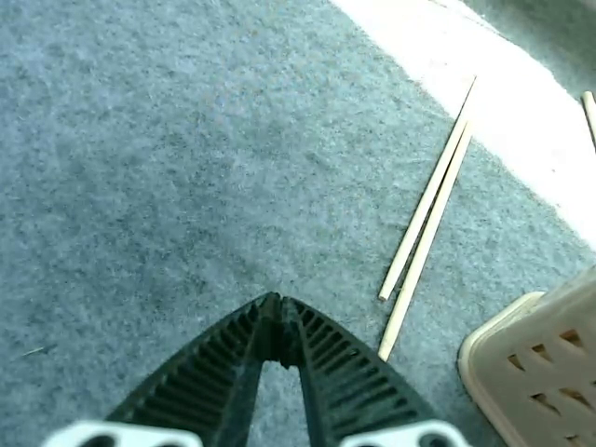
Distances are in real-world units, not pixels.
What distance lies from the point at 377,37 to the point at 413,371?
0.224 m

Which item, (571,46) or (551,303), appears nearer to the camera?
(551,303)

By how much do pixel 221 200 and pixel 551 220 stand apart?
0.602 ft

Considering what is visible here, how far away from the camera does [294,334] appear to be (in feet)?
0.361

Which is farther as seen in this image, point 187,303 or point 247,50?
point 247,50

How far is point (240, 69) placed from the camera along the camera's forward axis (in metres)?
0.253

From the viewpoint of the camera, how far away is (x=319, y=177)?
0.730 ft

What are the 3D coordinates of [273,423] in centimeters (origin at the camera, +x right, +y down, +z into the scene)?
(-1.4, 7.6, 16.0)

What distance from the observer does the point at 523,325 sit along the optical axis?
153mm

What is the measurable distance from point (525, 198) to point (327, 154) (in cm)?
11.8

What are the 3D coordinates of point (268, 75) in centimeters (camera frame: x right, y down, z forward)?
(-2.4, -9.0, 25.4)

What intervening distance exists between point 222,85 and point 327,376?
7.79 inches

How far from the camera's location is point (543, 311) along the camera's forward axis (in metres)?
0.144

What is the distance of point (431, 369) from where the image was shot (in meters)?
0.182

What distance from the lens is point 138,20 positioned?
25.8 centimetres

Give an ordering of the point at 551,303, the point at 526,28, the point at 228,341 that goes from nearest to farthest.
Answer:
the point at 228,341 → the point at 551,303 → the point at 526,28

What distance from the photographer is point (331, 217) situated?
8.31 inches

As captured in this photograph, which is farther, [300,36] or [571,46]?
[571,46]

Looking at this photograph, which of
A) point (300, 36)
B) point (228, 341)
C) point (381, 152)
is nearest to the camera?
point (228, 341)

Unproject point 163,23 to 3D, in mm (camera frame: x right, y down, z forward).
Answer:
(-90, -124, 260)

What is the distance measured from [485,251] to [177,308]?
0.154 metres

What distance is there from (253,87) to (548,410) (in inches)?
8.34

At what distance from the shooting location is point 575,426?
140 millimetres
